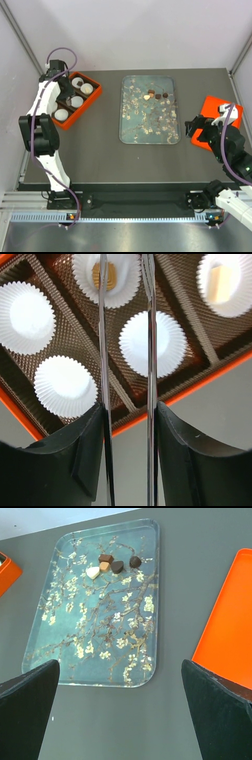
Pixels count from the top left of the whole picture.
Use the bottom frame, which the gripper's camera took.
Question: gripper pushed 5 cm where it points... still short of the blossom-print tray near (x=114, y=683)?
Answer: yep

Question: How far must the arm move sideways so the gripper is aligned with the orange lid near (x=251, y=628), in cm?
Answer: right 23.9 cm

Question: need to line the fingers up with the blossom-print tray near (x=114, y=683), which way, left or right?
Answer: left

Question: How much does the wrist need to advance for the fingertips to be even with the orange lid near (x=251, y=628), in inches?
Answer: around 6.8 in

